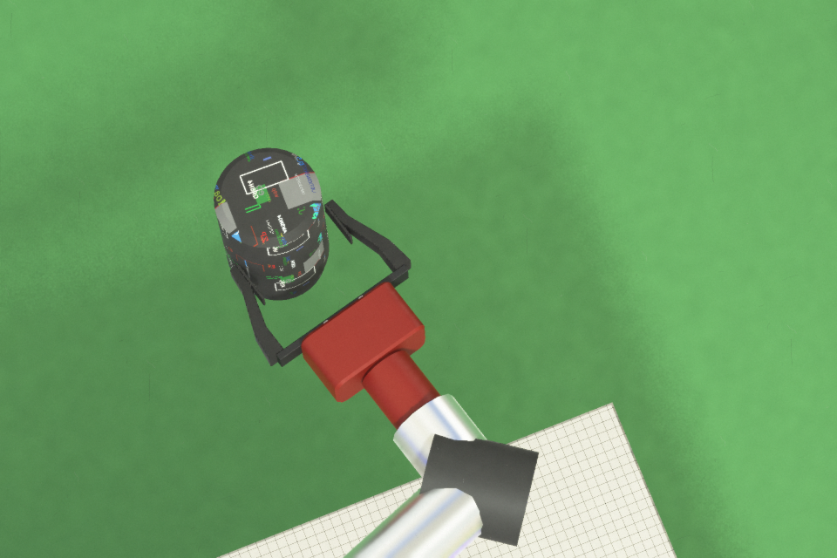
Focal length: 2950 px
Let me know the depth of the jar at [273, 221]. Use a full sentence.
=> The distance between the lens and the jar at [273, 221] is 2.29 m.
Let me know the depth of point [440, 399]. Use a full sentence.
=> The distance between the lens and point [440, 399] is 2.28 m.
Let me know the depth of point [446, 98]. Use a full sentence.
=> The distance between the lens and point [446, 98] is 3.23 m.
Let me know the depth of point [322, 387]. Use a full sentence.
=> The distance between the lens and point [322, 387] is 3.16 m.
Let me know the depth of point [181, 222]. Use a full sentence.
=> The distance between the lens and point [181, 222] is 3.20 m.
